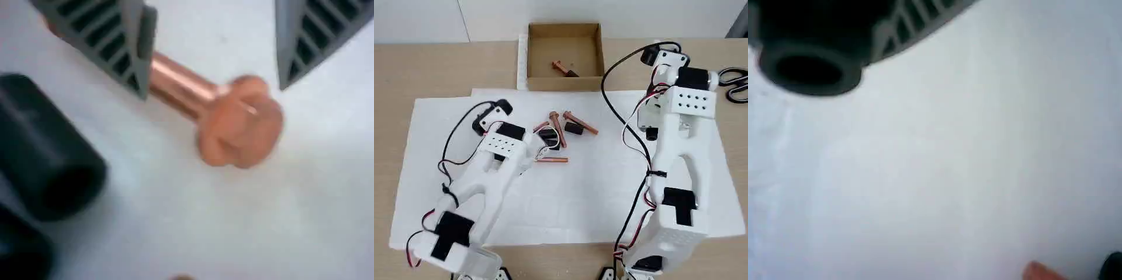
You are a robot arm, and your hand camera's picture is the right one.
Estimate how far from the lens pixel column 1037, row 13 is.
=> 0.191 metres
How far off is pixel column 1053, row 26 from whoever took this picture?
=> 0.193 metres
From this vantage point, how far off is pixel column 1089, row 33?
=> 0.193 metres
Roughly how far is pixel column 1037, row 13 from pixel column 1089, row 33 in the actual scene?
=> 0.042 metres
